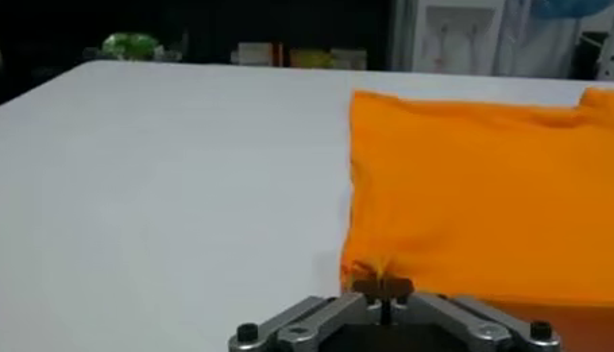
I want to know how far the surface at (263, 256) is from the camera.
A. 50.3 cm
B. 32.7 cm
B
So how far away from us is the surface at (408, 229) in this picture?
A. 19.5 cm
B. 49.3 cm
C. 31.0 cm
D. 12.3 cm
C
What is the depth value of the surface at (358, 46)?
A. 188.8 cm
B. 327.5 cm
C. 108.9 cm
A
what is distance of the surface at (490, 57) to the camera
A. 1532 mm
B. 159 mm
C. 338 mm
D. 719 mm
A
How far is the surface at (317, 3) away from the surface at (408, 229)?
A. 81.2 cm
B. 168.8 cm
B
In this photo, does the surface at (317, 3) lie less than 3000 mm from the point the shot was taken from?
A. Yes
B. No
A
